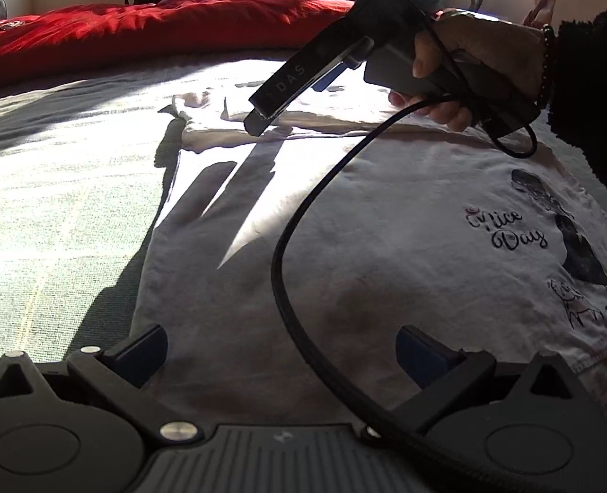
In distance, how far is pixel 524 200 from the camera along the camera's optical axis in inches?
11.30

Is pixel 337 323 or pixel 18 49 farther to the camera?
pixel 18 49

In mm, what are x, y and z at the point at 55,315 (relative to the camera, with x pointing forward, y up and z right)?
(155, -38, -134)

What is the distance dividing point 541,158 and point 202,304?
17.20 inches

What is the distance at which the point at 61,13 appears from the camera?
25.93 inches

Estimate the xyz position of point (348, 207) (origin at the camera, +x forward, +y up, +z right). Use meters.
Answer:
(0.251, 0.027, 0.033)

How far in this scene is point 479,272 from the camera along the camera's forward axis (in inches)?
8.43

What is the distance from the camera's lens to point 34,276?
171 millimetres

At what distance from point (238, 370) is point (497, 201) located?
25.9cm

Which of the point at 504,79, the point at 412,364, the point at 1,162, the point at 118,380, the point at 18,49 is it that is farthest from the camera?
the point at 18,49

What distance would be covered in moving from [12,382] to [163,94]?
45.4 centimetres

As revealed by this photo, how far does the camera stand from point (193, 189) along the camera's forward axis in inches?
9.62

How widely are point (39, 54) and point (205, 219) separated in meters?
0.679

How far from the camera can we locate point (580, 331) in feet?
0.605

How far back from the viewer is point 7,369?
65 mm

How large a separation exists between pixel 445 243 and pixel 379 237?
0.162 ft

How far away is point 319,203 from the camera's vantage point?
249mm

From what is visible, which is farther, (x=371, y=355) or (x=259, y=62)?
(x=259, y=62)

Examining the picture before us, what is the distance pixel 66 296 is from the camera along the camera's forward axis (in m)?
0.165

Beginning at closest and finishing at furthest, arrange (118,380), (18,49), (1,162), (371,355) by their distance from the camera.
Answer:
(118,380), (371,355), (1,162), (18,49)

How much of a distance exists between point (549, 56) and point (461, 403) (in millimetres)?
217

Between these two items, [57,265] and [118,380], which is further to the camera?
[57,265]

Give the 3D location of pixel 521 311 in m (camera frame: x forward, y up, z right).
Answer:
(0.193, -0.041, 0.140)
